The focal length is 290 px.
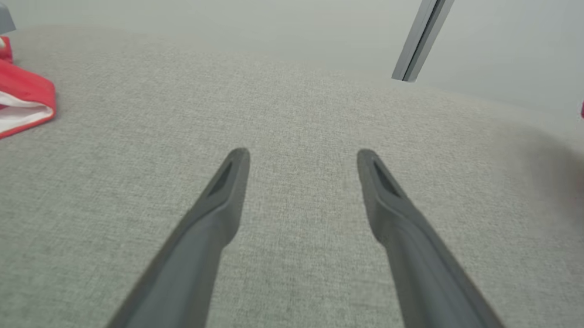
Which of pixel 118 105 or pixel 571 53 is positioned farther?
pixel 571 53

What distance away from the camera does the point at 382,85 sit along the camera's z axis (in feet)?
1.173

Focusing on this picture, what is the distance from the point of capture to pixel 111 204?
0.178m

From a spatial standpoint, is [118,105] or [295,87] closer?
[118,105]

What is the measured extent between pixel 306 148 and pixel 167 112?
12.1cm

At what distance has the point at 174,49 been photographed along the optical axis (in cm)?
35.0

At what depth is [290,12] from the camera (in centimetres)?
60.4

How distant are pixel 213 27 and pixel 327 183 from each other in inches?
23.01

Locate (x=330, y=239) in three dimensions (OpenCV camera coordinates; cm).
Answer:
(2.3, 4.6, 17.8)

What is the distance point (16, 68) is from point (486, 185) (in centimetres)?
39.1

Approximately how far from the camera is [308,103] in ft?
0.949

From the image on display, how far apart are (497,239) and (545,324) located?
0.053m

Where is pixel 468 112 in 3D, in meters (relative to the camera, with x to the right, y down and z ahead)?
(0.213, -0.061, 0.327)

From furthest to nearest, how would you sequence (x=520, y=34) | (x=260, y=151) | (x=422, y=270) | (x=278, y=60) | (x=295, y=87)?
(x=520, y=34) > (x=278, y=60) > (x=295, y=87) > (x=260, y=151) > (x=422, y=270)

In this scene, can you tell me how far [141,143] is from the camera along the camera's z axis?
0.216m

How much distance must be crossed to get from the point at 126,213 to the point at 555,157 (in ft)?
1.275

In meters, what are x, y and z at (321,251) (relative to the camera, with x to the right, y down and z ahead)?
(0.017, 0.051, 0.172)

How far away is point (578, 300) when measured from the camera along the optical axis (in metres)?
0.168

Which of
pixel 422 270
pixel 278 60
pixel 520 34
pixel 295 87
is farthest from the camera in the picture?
pixel 520 34

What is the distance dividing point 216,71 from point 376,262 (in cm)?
25.6

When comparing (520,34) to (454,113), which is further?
(520,34)

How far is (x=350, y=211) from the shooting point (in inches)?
7.62

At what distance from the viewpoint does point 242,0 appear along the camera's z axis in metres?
0.598
